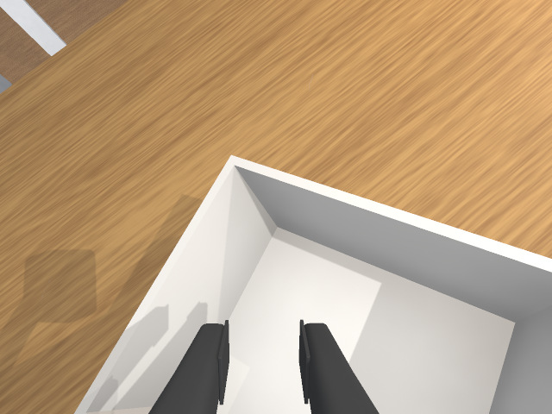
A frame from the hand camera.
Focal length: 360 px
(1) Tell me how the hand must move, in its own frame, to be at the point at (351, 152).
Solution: Approximately 6.0 centimetres to the right, 3.4 centimetres up and 16.6 centimetres forward.
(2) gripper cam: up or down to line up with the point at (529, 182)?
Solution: In the picture, up.
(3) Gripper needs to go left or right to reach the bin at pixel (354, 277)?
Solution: That's right.
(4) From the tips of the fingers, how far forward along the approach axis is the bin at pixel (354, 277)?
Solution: 10.9 centimetres along the approach axis.
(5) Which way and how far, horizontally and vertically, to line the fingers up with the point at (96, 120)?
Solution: Shift it 16.0 centimetres to the left and 5.5 centimetres up.
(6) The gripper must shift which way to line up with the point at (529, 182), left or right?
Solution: Right, no doubt.
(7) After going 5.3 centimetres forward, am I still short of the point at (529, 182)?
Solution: Yes
